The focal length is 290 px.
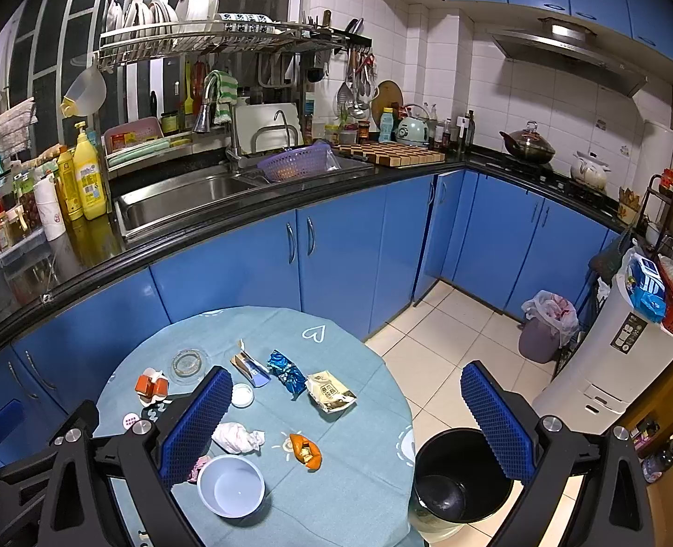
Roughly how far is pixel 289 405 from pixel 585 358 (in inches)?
36.91

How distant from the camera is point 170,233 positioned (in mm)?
479

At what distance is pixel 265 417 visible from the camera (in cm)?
37.5

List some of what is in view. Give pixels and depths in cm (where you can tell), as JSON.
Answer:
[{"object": "white appliance", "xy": [611, 355]}, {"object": "black trash bin", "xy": [458, 473], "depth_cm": 54.2}, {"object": "beige snack packet", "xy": [329, 392], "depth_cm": 39.7}]

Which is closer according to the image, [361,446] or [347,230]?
[361,446]

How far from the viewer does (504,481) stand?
382mm

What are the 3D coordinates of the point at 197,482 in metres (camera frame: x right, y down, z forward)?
(-0.180, 0.262, 0.258)

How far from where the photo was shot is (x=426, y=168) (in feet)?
3.351

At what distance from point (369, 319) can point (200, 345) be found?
2.705 feet

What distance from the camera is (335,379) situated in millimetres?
415

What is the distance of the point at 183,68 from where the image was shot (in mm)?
696

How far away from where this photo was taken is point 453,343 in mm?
1278

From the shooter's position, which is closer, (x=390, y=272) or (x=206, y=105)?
(x=206, y=105)

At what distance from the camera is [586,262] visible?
97.8 centimetres

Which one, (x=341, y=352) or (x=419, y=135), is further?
(x=419, y=135)

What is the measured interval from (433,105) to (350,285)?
1315mm

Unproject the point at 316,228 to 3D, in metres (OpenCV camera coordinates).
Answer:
(-0.054, -0.118, 0.742)

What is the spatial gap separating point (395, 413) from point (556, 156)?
1.805 m
